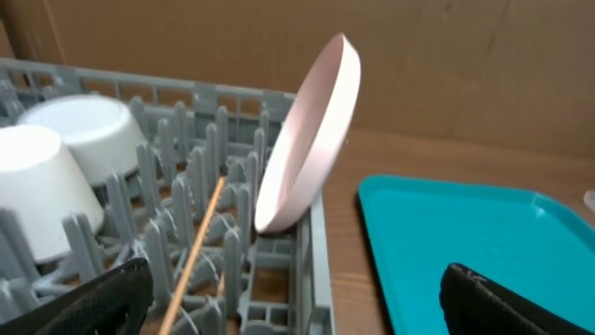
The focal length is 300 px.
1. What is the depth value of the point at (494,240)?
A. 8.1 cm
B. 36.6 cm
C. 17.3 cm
B
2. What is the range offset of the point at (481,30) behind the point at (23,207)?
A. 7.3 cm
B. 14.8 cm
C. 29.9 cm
C
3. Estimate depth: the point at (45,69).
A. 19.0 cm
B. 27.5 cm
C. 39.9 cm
C
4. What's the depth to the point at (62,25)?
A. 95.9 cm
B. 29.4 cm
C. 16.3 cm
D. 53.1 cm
D
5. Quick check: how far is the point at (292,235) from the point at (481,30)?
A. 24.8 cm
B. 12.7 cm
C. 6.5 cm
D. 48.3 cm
D
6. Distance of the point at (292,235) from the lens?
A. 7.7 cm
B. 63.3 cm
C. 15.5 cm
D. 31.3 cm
D
